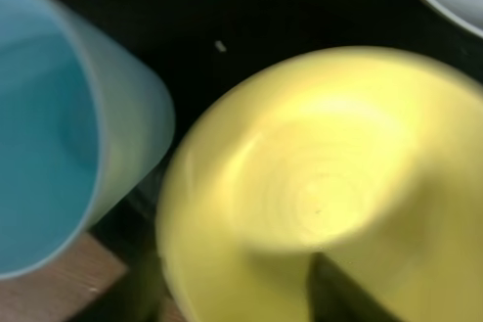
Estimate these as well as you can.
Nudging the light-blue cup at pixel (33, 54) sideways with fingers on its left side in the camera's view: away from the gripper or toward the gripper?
Toward the gripper.
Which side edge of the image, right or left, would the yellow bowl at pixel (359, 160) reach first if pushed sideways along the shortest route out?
Right.
